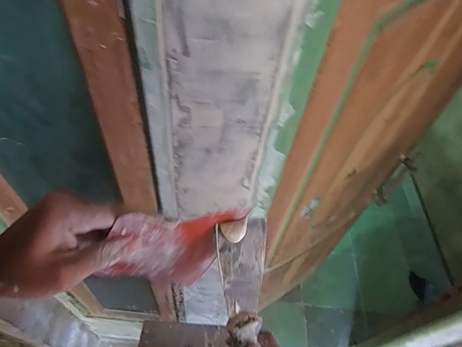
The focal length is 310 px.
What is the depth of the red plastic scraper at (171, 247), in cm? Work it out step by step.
Endpoints: (95, 274), (248, 210)
Physical size ≈ 14.6 cm
Size in the image = √((248 - 95)² + (274 - 210)²) = 166 px
Distance from the camera = focal length · physical size / size in the image = 310 · 14.6 / 166 = 27.3 cm
